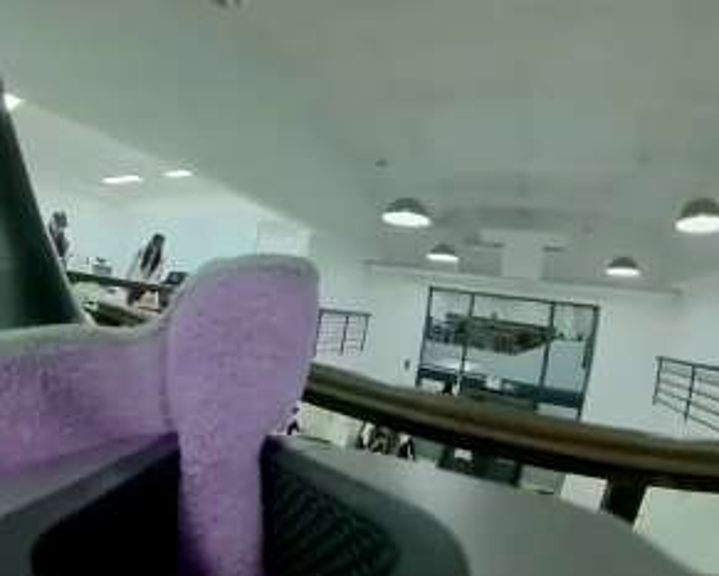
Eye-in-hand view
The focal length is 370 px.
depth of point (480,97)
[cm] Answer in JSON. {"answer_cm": 359.7}
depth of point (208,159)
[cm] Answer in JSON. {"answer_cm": 311.8}
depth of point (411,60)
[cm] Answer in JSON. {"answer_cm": 313.8}
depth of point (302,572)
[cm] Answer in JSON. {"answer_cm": 8.8}
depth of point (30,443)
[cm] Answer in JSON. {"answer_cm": 7.7}
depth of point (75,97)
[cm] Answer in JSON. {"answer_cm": 182.7}
